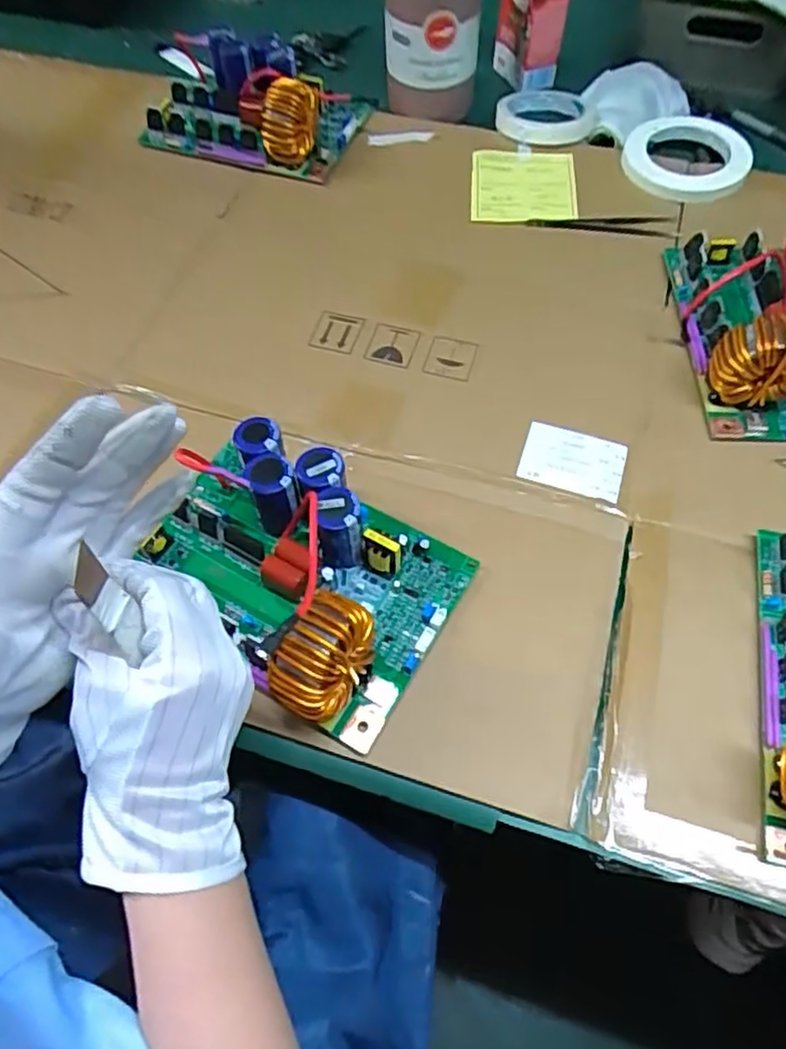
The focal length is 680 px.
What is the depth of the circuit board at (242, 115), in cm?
62.8
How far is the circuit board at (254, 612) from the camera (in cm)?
39.7
